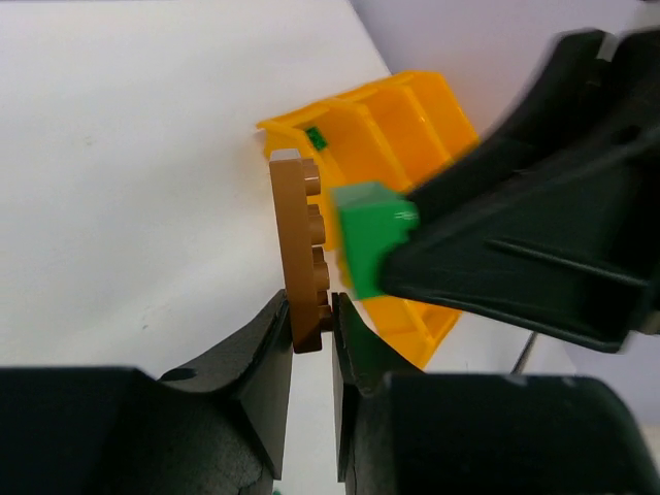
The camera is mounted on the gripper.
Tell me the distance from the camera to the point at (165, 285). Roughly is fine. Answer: 373 mm
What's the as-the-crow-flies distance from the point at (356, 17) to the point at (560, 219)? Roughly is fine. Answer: 703 mm
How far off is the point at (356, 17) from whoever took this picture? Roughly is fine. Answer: 699 mm
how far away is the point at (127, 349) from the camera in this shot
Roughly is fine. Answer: 339 mm
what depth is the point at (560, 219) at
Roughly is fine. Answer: 120 mm
